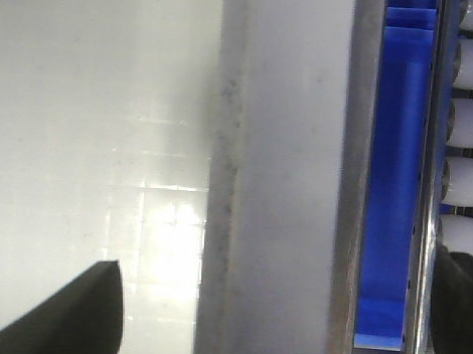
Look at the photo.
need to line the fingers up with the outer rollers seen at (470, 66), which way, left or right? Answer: Right
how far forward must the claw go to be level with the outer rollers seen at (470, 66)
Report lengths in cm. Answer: About 20.4 cm
